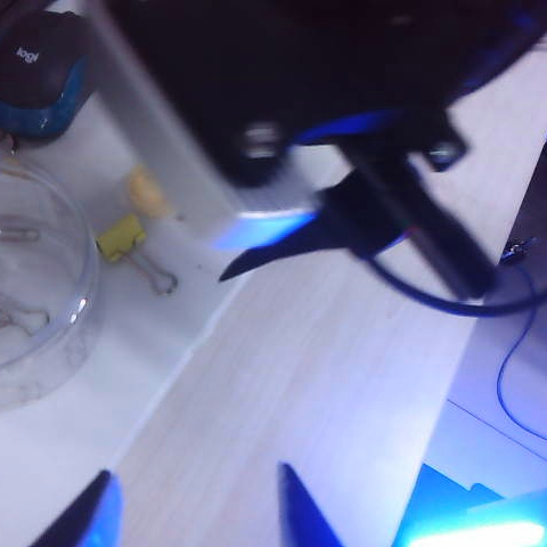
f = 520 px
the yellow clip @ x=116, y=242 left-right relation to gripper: Left.
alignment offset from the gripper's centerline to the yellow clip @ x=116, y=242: 64 millimetres left and 41 millimetres down.
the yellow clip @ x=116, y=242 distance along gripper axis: 188 millimetres.
